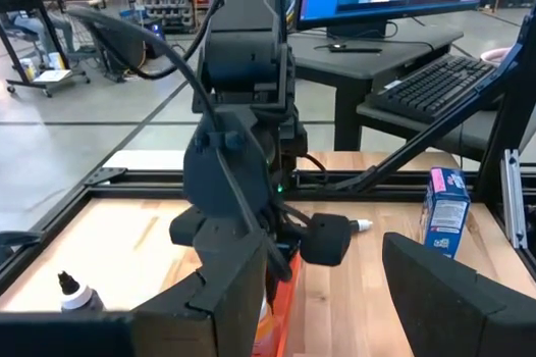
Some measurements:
Input: How far ahead of the fingertips, in the direction they point, is the bottle @ (81,300)?
(1) 175 millimeters
(2) 103 millimeters
(3) 296 millimeters
Output: 1
Input: The bottle @ (81,300) sideways from the fingers: how far?
(1) 228 millimeters to the left
(2) 228 millimeters to the right
Output: 1
Input: on the wrist cam picture how far up or down is the bottle @ (81,300) from where the fingers aim
(1) 166 millimeters down
(2) 166 millimeters up
Output: 1
